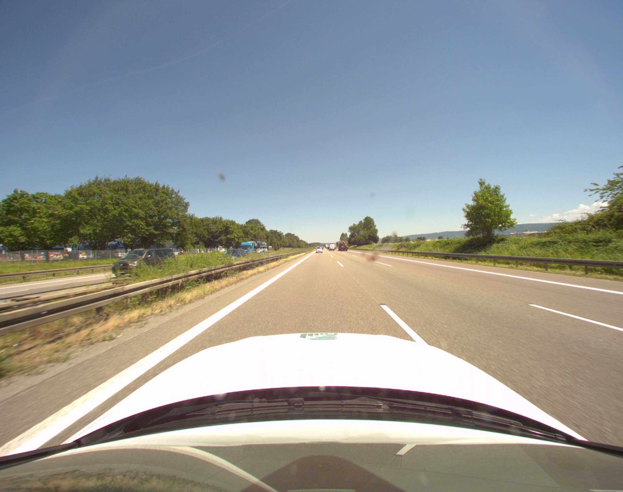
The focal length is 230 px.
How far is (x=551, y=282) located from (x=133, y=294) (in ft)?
46.1

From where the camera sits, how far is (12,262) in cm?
2852

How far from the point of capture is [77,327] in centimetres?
447

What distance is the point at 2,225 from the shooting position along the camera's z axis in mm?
47754

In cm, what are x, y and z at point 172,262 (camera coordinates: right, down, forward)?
(-530, 64, 863)

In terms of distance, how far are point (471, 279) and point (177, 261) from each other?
11920 millimetres

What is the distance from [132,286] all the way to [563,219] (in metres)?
32.3

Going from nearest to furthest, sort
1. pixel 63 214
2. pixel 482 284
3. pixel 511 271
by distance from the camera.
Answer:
pixel 482 284 < pixel 511 271 < pixel 63 214

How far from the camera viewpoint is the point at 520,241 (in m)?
20.3

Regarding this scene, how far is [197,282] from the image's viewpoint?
8248 millimetres

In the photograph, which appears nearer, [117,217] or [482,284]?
[482,284]

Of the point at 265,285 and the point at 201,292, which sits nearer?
the point at 201,292

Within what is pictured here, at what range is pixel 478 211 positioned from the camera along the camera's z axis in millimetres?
23563

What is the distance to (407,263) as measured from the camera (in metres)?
19.6

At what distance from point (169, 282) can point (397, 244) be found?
172 feet

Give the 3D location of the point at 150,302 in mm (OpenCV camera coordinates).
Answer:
(-4273, 1464, 6009)

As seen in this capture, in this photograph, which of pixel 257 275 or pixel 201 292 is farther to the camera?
pixel 257 275

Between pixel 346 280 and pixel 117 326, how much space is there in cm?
779

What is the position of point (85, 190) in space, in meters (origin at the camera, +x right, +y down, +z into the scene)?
(-39.25, -9.06, 39.70)

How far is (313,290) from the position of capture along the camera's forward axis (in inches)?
317

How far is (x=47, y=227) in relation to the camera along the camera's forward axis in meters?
37.6

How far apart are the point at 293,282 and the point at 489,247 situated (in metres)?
22.1

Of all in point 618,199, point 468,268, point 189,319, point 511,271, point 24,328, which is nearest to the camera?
point 24,328
